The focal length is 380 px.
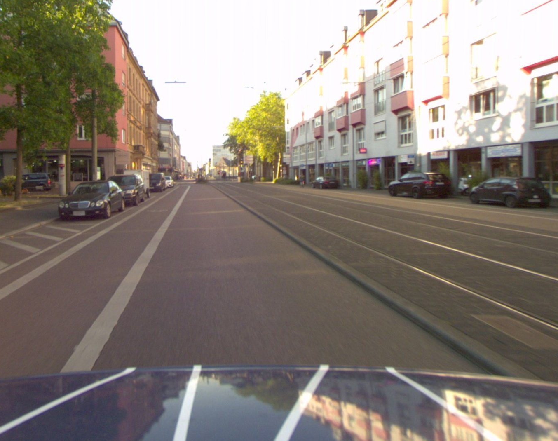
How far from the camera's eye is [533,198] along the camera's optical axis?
66.1ft

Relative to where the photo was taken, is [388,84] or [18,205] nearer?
[18,205]

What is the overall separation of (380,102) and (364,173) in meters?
7.00

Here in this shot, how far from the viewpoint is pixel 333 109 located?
1906 inches

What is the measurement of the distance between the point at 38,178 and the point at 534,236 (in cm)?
3331

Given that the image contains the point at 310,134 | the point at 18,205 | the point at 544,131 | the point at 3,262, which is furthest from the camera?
the point at 310,134

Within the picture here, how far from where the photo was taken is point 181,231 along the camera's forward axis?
10758 millimetres

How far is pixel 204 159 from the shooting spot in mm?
73953

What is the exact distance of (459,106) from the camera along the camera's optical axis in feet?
87.4

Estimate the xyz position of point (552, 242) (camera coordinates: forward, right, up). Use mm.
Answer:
(8759, 5100, -356)

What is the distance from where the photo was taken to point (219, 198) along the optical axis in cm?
2149

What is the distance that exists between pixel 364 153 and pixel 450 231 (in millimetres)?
31519

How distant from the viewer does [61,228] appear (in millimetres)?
11212

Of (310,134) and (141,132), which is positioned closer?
(141,132)

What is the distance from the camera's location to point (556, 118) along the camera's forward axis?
2073 cm

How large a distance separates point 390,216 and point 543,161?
2025 centimetres

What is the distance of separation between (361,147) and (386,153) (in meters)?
2.36

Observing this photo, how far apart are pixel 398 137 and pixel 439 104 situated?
418cm

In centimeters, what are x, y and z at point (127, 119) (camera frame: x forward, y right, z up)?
(3678, -1630, 1066)

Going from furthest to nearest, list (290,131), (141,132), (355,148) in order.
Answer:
(290,131)
(141,132)
(355,148)

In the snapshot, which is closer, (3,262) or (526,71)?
(3,262)

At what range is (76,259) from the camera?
7094 millimetres

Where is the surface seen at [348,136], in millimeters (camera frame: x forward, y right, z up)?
(43690, 7123, 9423)
